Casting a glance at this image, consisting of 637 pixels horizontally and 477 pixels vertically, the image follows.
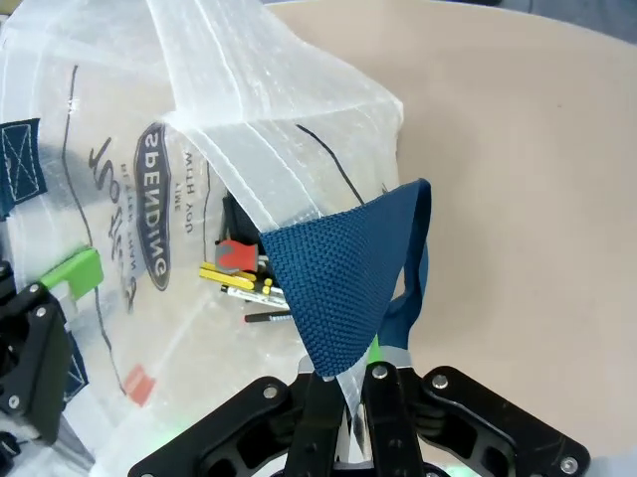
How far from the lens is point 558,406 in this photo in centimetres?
38.9

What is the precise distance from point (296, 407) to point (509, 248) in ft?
1.096

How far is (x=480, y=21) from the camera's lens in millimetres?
292

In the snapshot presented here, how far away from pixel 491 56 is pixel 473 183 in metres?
0.136

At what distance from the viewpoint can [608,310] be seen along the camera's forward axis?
33.9 centimetres

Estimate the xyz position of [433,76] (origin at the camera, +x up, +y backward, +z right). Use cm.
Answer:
(16.9, -32.1, 11.4)

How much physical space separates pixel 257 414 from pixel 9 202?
15.4 centimetres

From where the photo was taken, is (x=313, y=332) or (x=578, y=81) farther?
(x=578, y=81)

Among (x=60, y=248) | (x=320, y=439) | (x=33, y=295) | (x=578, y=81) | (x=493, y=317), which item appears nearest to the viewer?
(x=320, y=439)

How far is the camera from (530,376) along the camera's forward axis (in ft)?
1.266

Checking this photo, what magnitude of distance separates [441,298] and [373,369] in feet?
0.998

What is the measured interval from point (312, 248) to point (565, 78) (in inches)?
14.56

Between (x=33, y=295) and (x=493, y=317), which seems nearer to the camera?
(x=33, y=295)

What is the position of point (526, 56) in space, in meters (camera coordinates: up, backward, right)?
(0.194, -0.291, 0.213)

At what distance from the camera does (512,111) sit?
31.2cm

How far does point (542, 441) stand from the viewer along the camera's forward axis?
6.8 centimetres

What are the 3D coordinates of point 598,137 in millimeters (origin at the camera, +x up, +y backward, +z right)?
(116, -293, 303)

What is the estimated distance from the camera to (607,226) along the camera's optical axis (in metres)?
0.315

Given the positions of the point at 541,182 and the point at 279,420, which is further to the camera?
the point at 541,182

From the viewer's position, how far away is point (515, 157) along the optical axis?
12.78 inches

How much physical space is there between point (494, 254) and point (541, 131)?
5.62 inches

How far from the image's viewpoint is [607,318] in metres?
0.342

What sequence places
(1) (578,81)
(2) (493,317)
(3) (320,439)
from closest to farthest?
(3) (320,439) < (1) (578,81) < (2) (493,317)
